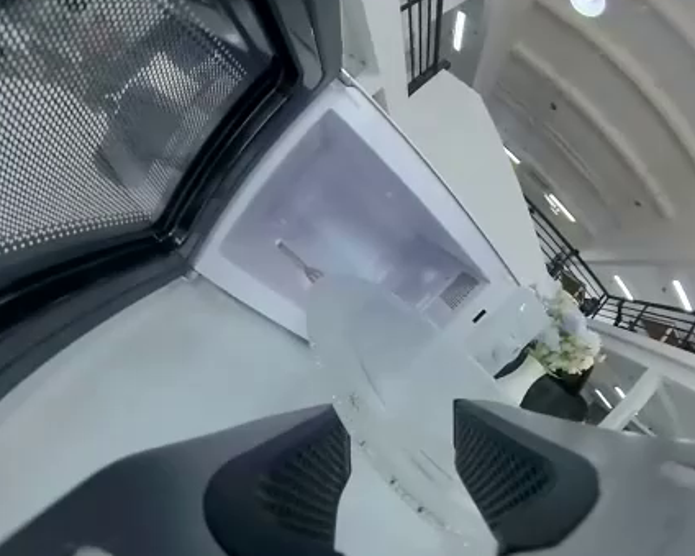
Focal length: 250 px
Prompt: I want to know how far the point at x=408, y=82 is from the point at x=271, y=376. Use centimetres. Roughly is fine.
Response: Around 385 centimetres, point to point.

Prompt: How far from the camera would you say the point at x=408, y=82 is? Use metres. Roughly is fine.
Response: Roughly 2.81 metres from the viewpoint.

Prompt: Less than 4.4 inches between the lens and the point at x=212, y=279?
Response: No

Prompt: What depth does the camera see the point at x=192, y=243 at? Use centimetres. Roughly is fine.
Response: Estimated at 21 centimetres.

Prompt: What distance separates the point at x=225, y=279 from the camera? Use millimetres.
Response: Looks like 264 millimetres.

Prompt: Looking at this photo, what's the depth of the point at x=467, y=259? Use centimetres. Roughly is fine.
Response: Roughly 28 centimetres from the viewpoint.

